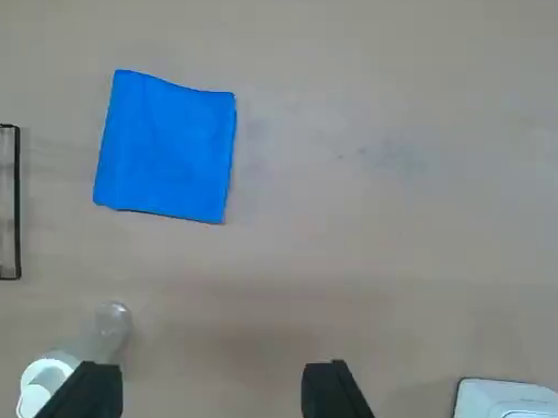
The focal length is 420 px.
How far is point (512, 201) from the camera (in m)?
0.630
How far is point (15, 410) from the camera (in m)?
0.662
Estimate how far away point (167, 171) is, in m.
0.591
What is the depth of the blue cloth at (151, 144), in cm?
58.8
